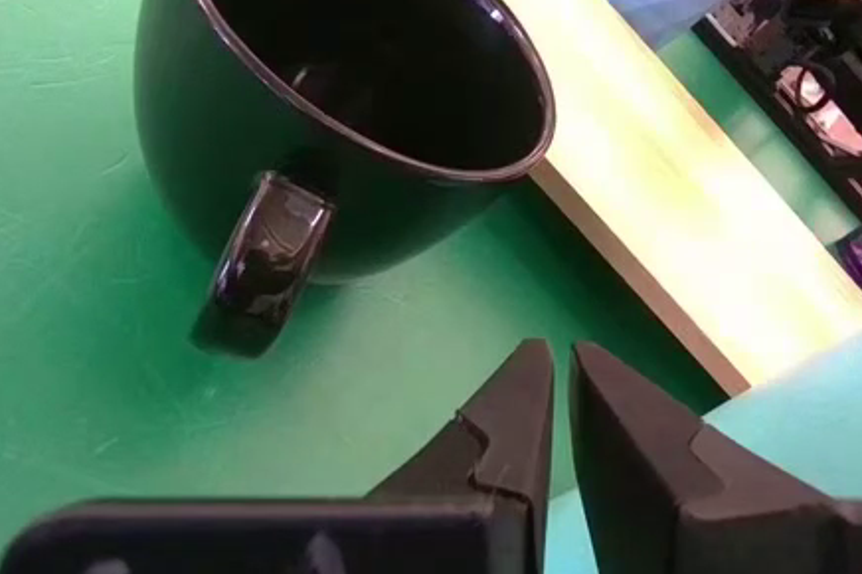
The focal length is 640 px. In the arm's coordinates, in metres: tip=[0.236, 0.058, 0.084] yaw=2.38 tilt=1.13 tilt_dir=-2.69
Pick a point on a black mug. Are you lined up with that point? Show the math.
Black mug: pixel (341, 92)
Spot straight below the gripper: (317, 513)
Error right in the picture: about -0.029 m, after correcting for the viewing angle (in raw pixels, the point is right of the landing spot)
Error up in the picture: about 0.132 m
Picture right, in the arm's axes = (cos(yaw), sin(yaw)) = (cos(2.38), sin(2.38)) = (-0.724, 0.690)
Picture up, in the arm's axes = (-sin(yaw), cos(yaw)) = (-0.690, -0.724)
Move = error right * picture right + error up * picture up = -0.029 * (-0.724, 0.690) + 0.132 * (-0.690, -0.724) = (-0.070, -0.116) m
Target = tip + move = (0.236, 0.058) + (-0.070, -0.116) = (0.166, -0.058) m
Length of the move = sqrt((-0.070)^2 + (-0.116)^2) = 0.135 m
Lined up (within 0.02 m)? 0.135 >= 0.02, so no
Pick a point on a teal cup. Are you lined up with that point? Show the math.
Teal cup: pixel (855, 458)
Spot straight below the gripper: (317, 513)
Error right in the picture: about 0.068 m
Error up in the picture: about -0.004 m
Picture right, in the arm's axes = (cos(yaw), sin(yaw)) = (cos(2.38), sin(2.38)) = (-0.724, 0.690)
Picture up, in the arm's axes = (-sin(yaw), cos(yaw)) = (-0.690, -0.724)
Move = error right * picture right + error up * picture up = 0.068 * (-0.724, 0.690) + (-0.004) * (-0.690, -0.724) = (-0.046, 0.050) m
Target = tip + move = (0.236, 0.058) + (-0.046, 0.050) = (0.190, 0.108) m
Length of the move = sqrt((-0.046)^2 + 0.050^2) = 0.068 m
Lined up (within 0.02 m)? 0.068 >= 0.02, so no
